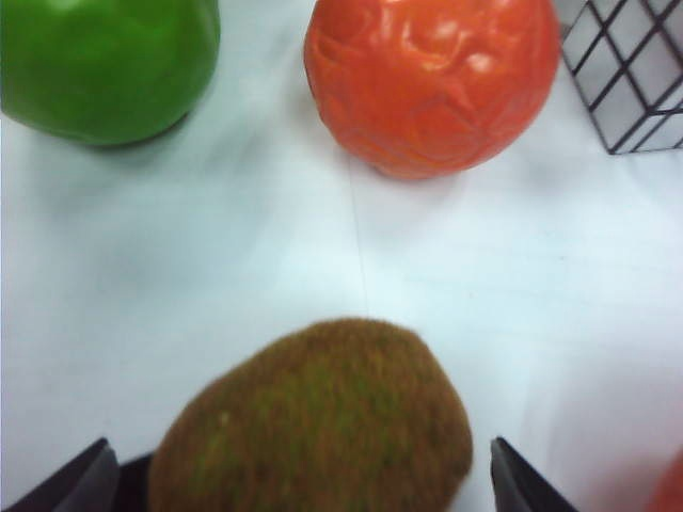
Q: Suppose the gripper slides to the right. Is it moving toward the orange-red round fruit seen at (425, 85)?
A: yes
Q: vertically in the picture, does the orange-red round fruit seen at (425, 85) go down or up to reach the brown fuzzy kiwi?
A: down
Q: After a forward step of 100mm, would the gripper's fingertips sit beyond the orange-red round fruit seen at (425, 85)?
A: yes
